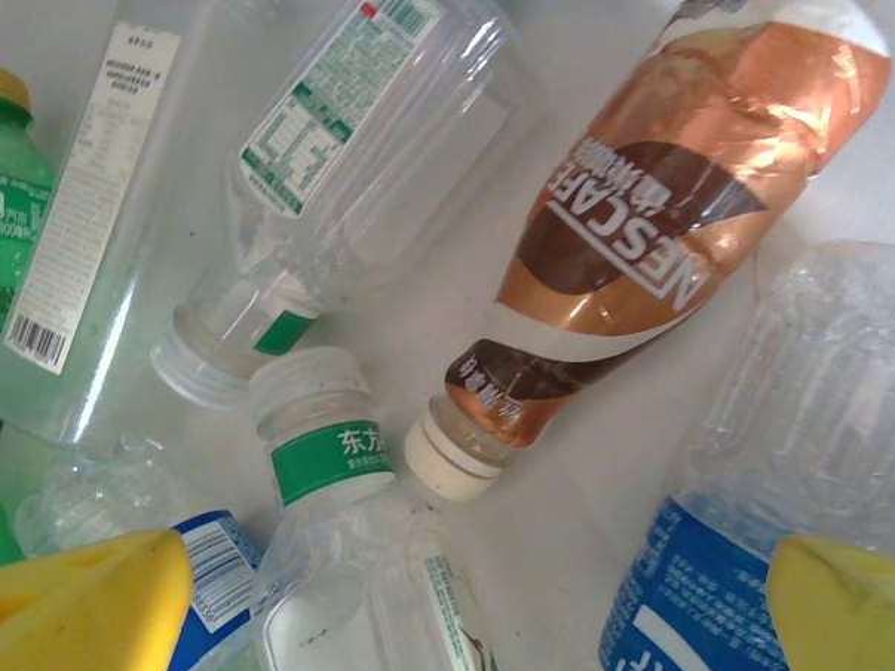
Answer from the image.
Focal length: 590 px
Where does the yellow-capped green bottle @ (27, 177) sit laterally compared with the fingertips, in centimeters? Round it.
Just about 20 centimeters left.
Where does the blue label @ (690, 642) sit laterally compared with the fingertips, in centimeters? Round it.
Just about 5 centimeters right.
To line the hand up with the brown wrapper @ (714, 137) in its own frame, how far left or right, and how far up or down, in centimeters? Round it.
It's 5 centimeters right and 6 centimeters up.
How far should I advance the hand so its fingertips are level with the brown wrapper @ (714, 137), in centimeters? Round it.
About 7 centimeters, forward only.
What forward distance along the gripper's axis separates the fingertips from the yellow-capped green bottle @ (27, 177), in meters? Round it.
Still 0.19 meters.
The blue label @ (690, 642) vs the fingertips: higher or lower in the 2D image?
The blue label @ (690, 642) is lower in the 2D image.
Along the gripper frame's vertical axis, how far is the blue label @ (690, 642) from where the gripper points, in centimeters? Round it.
The gripper should go 4 centimeters down.
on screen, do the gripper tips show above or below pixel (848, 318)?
The gripper tips appear below pixel (848, 318) in the photo.
